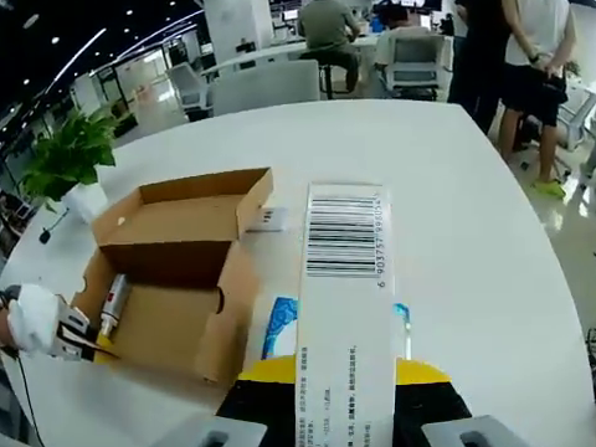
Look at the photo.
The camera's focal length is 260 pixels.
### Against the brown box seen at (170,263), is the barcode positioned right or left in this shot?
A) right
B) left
A

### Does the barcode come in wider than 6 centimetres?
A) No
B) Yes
A

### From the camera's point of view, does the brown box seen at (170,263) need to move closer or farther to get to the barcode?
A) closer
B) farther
A

